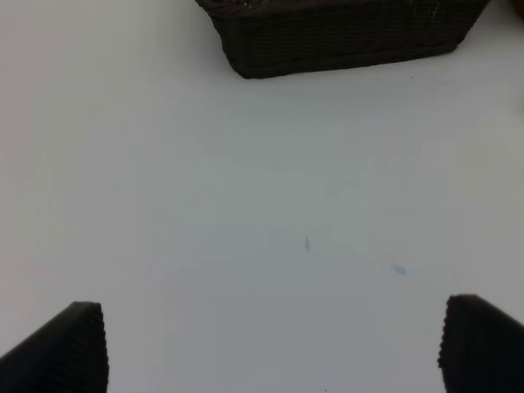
tool-frame planar TCP move to the dark basket at pixel (403, 21) (cm; count right and up as positive): 12.0, 2.8
the dark basket at pixel (403, 21) distance from lens (cm): 44.8
